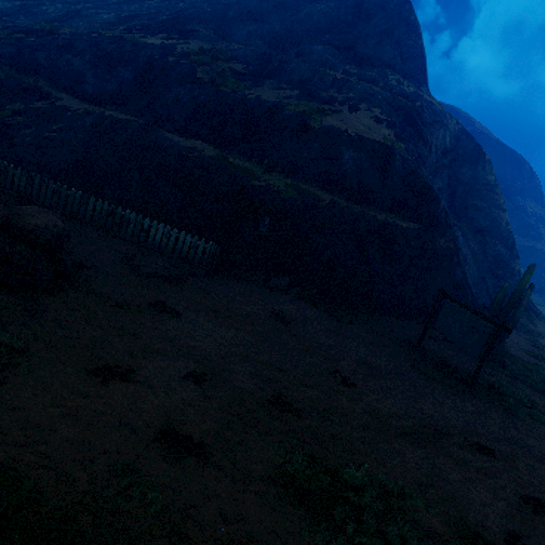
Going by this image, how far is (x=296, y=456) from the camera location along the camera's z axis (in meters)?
7.13

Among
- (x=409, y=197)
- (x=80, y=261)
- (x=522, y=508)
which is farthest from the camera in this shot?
(x=409, y=197)

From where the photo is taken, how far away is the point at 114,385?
7.33 m

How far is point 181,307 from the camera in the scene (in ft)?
39.8

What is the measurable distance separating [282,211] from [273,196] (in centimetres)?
77

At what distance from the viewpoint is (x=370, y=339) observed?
15.7 meters

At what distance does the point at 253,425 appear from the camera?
25.1 feet

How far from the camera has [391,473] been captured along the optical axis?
776cm

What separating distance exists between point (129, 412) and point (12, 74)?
2640 centimetres

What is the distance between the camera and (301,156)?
22.4 m

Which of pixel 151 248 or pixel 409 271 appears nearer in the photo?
pixel 151 248

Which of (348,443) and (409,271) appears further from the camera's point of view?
(409,271)

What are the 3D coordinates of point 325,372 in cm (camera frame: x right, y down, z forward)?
(126, 243, 1120)

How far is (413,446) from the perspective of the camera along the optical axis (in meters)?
9.09

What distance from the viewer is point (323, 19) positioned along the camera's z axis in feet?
135

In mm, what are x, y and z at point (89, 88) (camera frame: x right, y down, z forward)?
(-10501, -10435, 28631)

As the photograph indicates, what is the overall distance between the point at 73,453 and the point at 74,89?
90.4 ft

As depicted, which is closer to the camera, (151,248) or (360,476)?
(360,476)

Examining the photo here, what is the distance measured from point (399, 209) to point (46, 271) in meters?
16.7

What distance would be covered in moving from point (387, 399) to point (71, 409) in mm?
7314

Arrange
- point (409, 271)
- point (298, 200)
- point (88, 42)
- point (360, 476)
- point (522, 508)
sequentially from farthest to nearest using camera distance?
1. point (88, 42)
2. point (409, 271)
3. point (298, 200)
4. point (522, 508)
5. point (360, 476)

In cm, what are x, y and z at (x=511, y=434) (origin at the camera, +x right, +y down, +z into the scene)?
(605, 412, 1158)

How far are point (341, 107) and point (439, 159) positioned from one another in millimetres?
10795
